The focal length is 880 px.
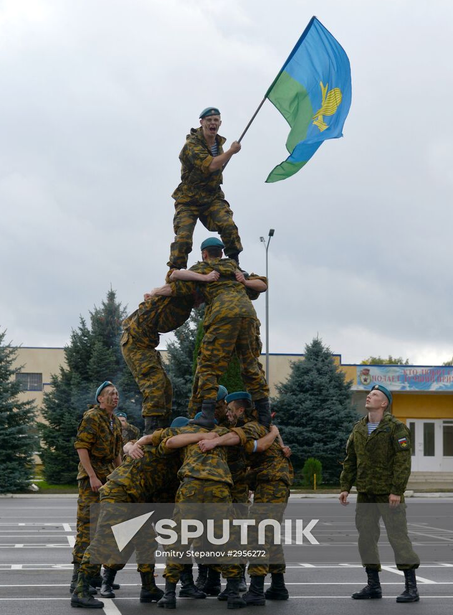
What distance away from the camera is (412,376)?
1668 inches

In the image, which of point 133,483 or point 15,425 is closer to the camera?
point 133,483

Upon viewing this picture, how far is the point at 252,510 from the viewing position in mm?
8812

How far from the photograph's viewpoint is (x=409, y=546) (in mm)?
8796

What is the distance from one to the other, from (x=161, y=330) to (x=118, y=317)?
30.1m

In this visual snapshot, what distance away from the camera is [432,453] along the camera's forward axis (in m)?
44.6

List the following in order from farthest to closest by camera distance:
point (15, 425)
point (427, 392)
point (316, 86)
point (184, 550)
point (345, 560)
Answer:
point (427, 392) → point (15, 425) → point (345, 560) → point (316, 86) → point (184, 550)

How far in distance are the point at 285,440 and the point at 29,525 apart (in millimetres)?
19620

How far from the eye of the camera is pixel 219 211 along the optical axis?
955 cm

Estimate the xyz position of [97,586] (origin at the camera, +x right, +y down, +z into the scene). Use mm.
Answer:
(-1381, 2993, 9391)

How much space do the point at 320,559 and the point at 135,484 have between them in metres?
5.14

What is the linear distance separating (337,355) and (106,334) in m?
11.8

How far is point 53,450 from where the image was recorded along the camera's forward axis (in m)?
36.5

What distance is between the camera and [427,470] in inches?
1744

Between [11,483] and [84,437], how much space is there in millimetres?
23490

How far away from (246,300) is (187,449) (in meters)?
1.70

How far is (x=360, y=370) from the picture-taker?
43.1m

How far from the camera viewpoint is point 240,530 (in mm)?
8469

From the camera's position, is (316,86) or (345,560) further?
(345,560)

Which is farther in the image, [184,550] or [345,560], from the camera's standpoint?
[345,560]

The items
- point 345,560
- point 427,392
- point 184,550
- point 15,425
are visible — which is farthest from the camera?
point 427,392

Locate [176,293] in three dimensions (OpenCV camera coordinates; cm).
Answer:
(-53, -15, 916)

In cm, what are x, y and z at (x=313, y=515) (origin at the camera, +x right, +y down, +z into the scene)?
(216, 514, 2169)
